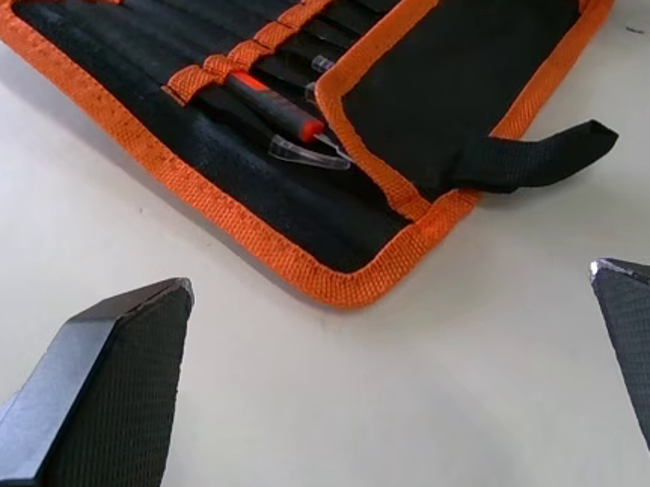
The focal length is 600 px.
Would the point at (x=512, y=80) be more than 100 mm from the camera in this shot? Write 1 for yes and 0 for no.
1
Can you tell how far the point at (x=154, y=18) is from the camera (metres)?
0.223 m
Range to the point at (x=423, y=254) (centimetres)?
17.3 cm
